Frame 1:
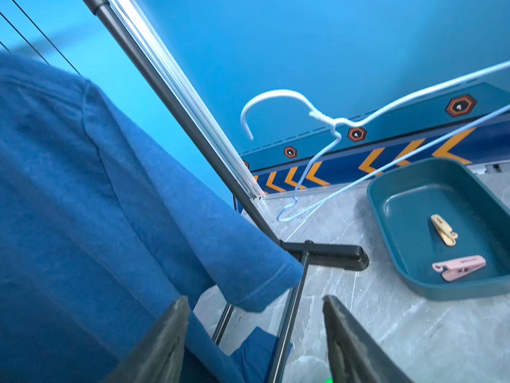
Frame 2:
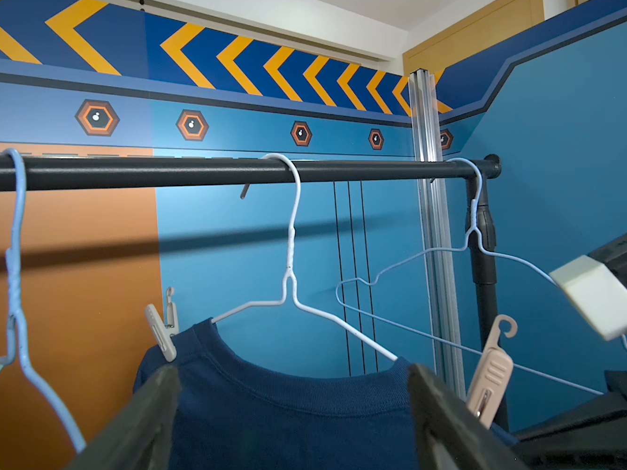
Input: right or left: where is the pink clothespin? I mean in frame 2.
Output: Right.
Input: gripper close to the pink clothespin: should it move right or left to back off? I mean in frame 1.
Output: Left.
